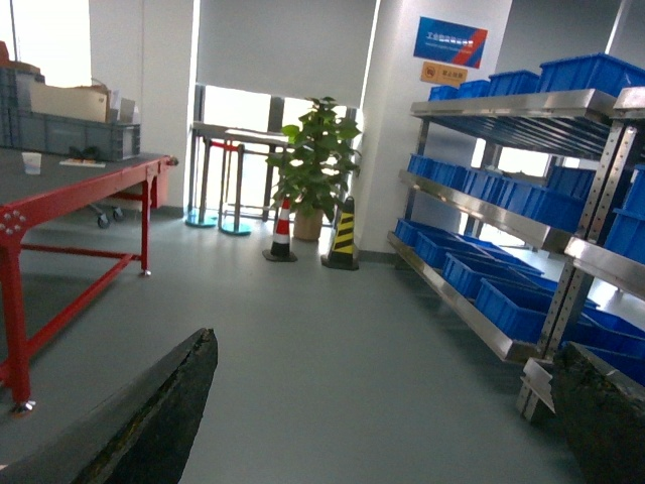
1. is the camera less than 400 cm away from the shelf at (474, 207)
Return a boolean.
true
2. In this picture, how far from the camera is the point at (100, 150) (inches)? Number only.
94.1
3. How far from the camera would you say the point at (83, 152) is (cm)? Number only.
230.4
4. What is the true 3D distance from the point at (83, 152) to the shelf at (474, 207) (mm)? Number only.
2256
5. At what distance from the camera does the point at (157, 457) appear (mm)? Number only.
79
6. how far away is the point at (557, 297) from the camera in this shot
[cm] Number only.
175.8
